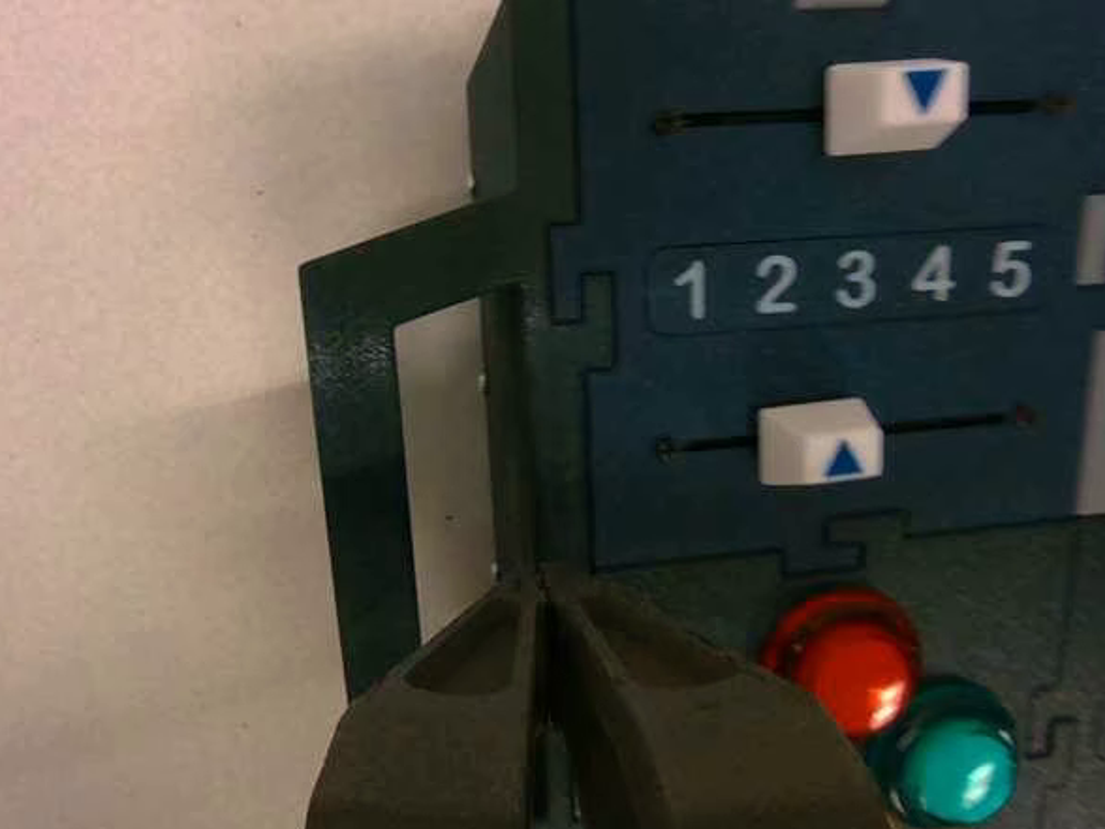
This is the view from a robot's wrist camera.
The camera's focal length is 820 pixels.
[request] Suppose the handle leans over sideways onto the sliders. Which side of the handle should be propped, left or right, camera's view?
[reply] right
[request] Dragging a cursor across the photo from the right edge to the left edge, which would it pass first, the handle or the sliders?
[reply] the sliders
